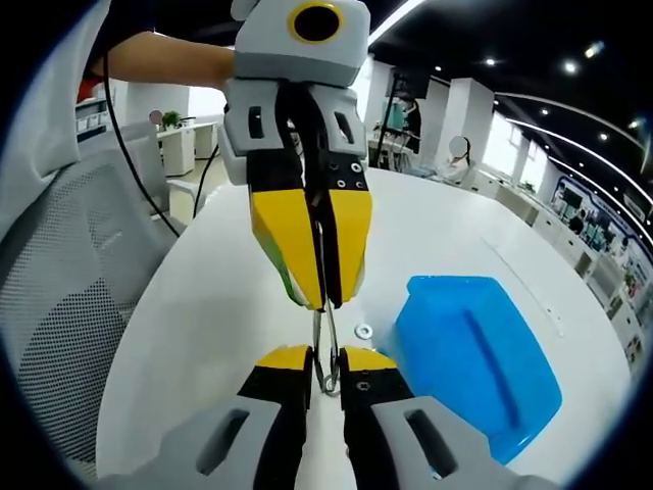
In the depth comparison of the surface at (285, 293) and the table @ (205, 337), the closer one is the table @ (205, 337).
In the depth comparison of the surface at (430, 160) and the surface at (480, 158), the closer one is the surface at (480, 158).
In the depth comparison of the surface at (254, 84) and the surface at (166, 265), the closer one is the surface at (254, 84).
In the depth comparison of the surface at (200, 227) and the surface at (240, 193), the closer one is the surface at (200, 227).
As the crow flies, the table @ (205, 337) to the surface at (285, 293) is 3 inches.
